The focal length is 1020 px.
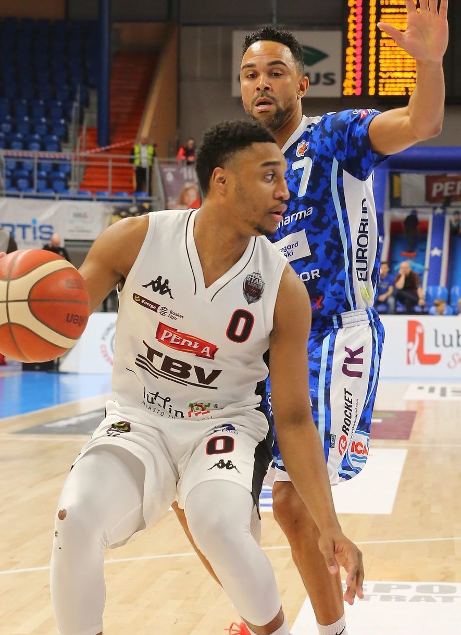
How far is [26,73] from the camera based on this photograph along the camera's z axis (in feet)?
78.4

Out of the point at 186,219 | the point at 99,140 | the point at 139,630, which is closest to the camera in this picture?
the point at 186,219

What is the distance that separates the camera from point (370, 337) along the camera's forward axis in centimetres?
321

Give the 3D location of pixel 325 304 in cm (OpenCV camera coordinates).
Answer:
(30, -4, 323)

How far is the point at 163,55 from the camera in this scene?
83.4ft

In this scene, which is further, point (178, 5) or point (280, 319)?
point (178, 5)

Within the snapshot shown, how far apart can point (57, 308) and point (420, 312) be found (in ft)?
49.9

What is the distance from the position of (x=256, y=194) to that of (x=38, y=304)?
0.63 m

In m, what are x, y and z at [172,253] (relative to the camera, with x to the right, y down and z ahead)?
(-0.16, -0.17, 2.81)

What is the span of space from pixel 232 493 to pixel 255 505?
173 millimetres

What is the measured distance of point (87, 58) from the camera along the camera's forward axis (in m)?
24.6

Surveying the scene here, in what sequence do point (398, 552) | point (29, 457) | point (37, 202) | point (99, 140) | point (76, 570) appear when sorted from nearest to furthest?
point (76, 570) < point (398, 552) < point (29, 457) < point (37, 202) < point (99, 140)

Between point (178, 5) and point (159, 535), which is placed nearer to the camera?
point (159, 535)

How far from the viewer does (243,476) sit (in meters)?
2.60

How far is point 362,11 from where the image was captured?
765 inches

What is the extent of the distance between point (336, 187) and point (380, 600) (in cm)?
183

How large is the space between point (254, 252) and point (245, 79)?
2.36 feet

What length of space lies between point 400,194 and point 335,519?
845 inches

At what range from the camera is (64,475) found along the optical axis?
722cm

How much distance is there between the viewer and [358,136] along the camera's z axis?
3.15 meters

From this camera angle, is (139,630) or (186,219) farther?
(139,630)

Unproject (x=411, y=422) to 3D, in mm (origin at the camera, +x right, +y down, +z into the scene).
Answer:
(1880, 1088, 10541)

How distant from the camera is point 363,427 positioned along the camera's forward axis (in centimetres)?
323
